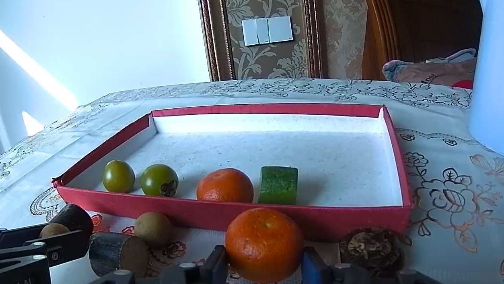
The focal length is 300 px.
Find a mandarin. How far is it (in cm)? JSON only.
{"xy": [264, 241], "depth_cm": 13.4}
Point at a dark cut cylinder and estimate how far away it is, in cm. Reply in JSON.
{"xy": [112, 252], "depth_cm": 17.2}
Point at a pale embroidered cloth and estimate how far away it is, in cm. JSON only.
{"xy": [501, 230], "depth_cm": 17.5}
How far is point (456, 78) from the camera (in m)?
0.887
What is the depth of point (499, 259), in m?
0.154
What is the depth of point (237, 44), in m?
0.920
